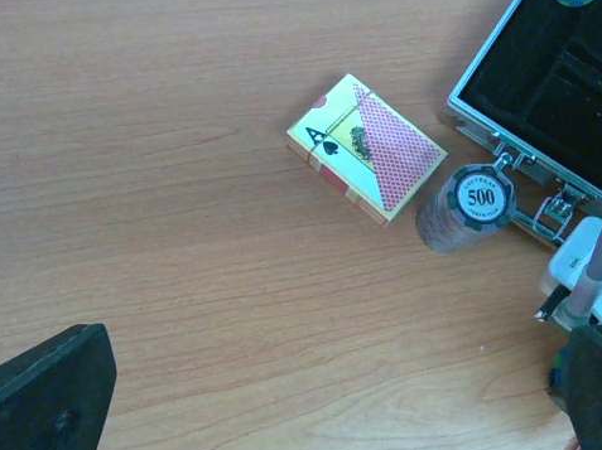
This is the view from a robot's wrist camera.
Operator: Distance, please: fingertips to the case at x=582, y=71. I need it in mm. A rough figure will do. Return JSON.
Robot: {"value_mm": 358}
